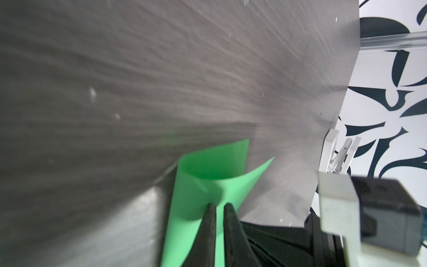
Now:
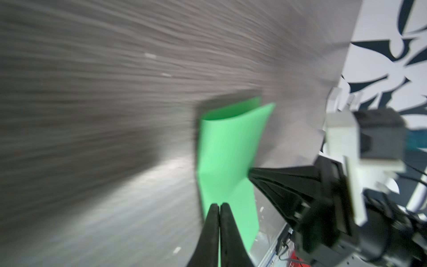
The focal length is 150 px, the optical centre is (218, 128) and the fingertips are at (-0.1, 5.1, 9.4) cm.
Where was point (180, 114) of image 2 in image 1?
[138, 162]
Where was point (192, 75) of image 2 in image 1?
[156, 117]
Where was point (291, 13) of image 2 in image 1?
[287, 56]
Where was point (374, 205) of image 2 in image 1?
out of view
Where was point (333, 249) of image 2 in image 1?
out of view
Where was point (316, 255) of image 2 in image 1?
out of view
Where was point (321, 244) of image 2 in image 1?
out of view
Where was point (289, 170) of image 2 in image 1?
[275, 231]
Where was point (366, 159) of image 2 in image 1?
[370, 246]
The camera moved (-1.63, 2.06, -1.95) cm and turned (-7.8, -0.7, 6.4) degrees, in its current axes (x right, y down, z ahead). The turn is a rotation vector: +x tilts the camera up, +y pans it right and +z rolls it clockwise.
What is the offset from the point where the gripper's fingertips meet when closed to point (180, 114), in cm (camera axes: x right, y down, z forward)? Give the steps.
In image 1: (138, 162)
Lens distortion: small
Corrected for the turn = (138, 162) rotated by (7.8, 0.7, -6.4) degrees = (145, 149)
Disparity in x = 145 - 180 = -35 px
Pixels from centre = 145 - 218 = -73 px
Depth = (focal length × move right - pixels from centre × move ahead) / disparity = (150 × (-1.63) - (-73) × (-1.95)) / (-35) = (-244.5 - 142.35) / (-35) = -386.85 / (-35) = 11.1 cm
Right of the camera = (x - centre x) × depth / focal length = (180 - 218) × 11.1 / 150 = -2.8 cm
Down from the camera = (y - centre y) × depth / focal length = (114 - 128) × 11.1 / 150 = -1.0 cm
Offset = (right, down, depth) - fingertips = (-2.8, -1.0, 11.1) - (-0.1, 5.1, 9.4) = (-2.7, -6.1, 1.7) cm
Is that point where the fingertips would close? no
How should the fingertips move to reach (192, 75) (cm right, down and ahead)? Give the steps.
In image 1: (156, 117)
Lens distortion: small
Corrected for the turn = (156, 117) rotated by (7.8, 0.7, -6.4) degrees = (155, 103)
Disparity in x = 155 - 192 = -37 px
Pixels from centre = 155 - 218 = -63 px
Depth = (focal length × move right - pixels from centre × move ahead) / disparity = (150 × (-1.63) - (-63) × (-1.95)) / (-37) = (-244.5 - 122.85) / (-37) = -367.35 / (-37) = 9.9 cm
Right of the camera ≈ -1.7 cm
Down from the camera ≈ -3.3 cm
Offset = (right, down, depth) - fingertips = (-1.7, -3.3, 9.9) - (-0.1, 5.1, 9.4) = (-1.6, -8.4, 0.5) cm
Is that point where the fingertips would close? no
